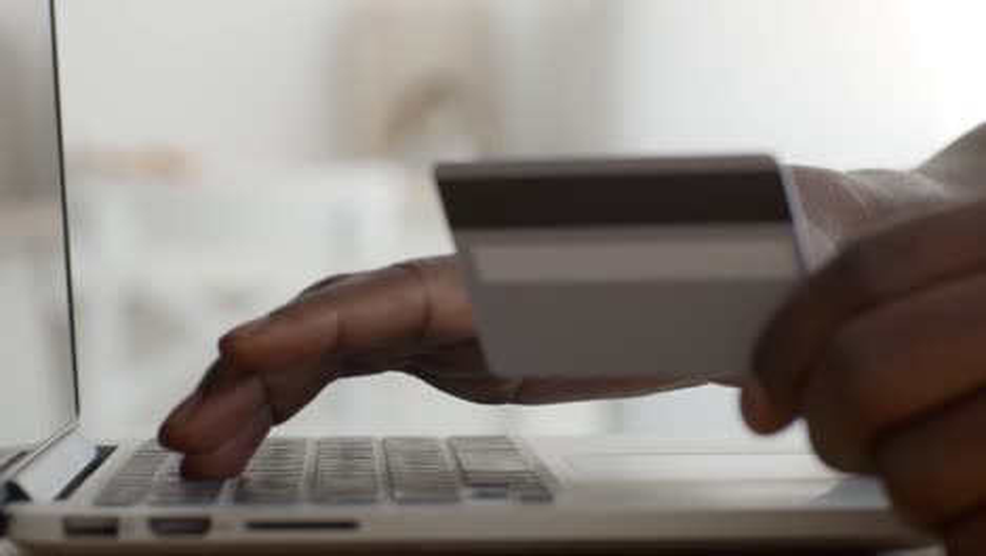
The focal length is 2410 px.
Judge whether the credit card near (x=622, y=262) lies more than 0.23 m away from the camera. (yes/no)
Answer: Yes.
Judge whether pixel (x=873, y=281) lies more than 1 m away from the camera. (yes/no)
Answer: No.
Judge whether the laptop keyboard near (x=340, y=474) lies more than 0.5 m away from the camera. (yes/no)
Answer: Yes.
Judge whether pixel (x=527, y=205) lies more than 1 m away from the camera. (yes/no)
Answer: No.
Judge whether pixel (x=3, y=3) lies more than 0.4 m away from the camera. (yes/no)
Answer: Yes.
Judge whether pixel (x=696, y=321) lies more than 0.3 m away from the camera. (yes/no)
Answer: Yes.
